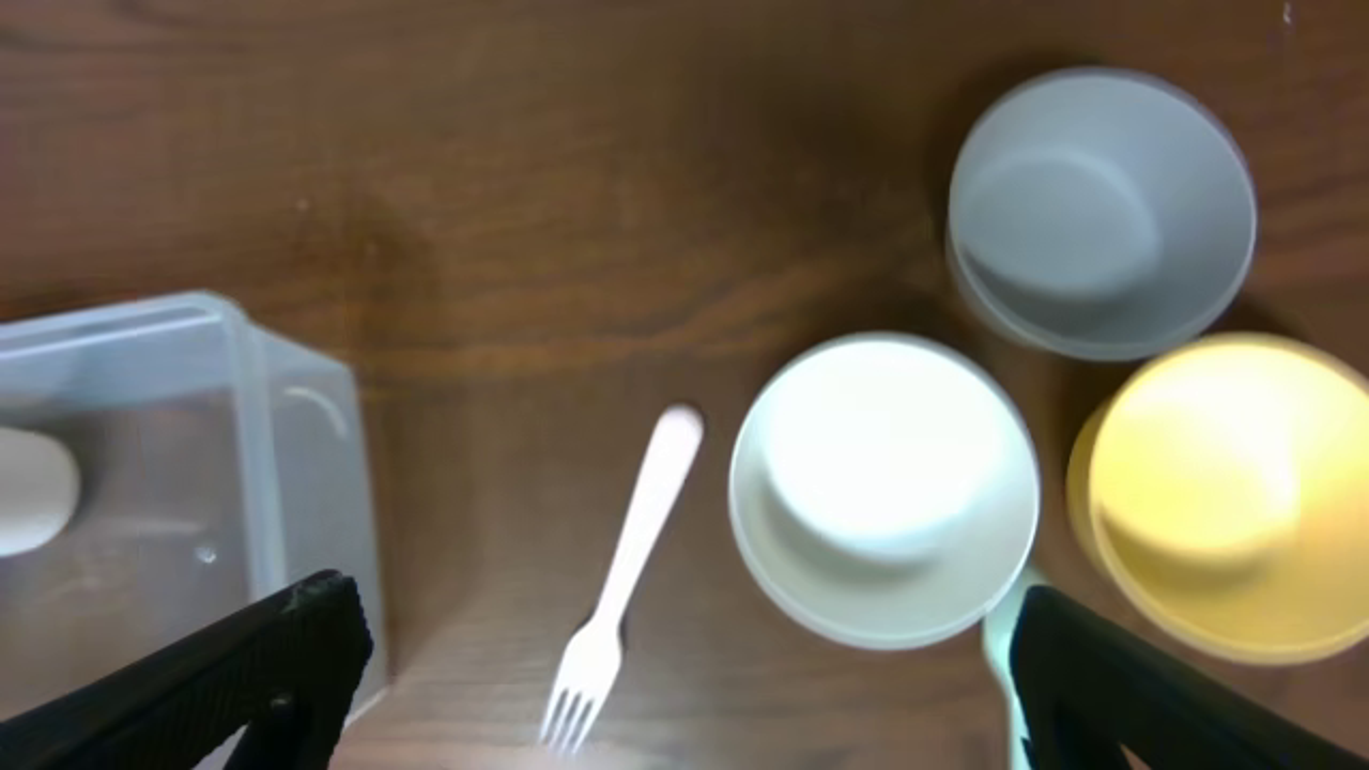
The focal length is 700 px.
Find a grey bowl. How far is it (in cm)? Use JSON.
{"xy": [1102, 206], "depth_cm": 32.0}
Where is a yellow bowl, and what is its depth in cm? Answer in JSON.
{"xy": [1231, 493], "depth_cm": 30.0}
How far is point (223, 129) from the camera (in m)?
0.365
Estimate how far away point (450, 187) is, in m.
0.350
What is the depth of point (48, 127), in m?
0.374
